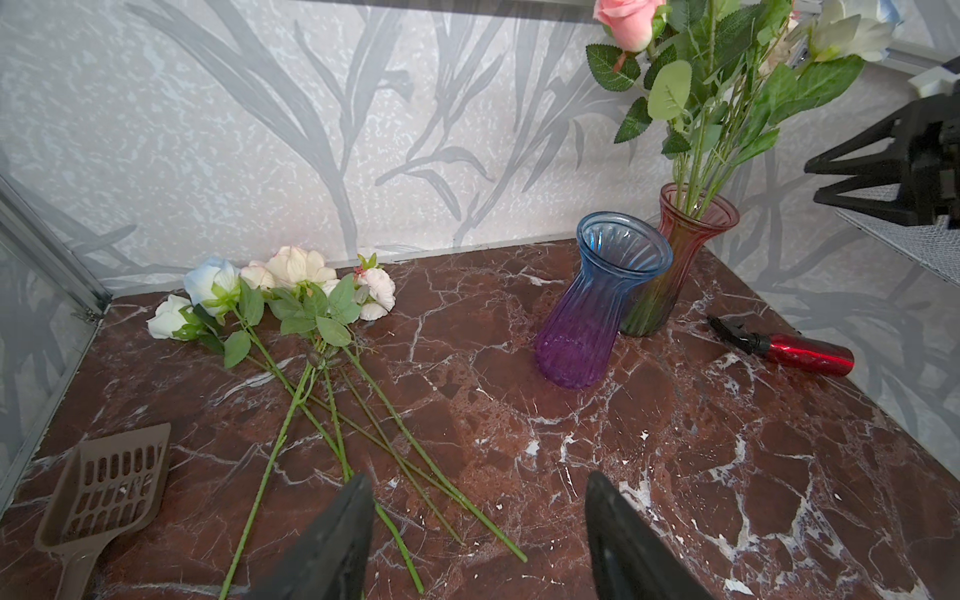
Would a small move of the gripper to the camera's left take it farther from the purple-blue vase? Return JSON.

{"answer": "yes"}

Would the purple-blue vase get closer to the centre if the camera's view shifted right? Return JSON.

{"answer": "yes"}

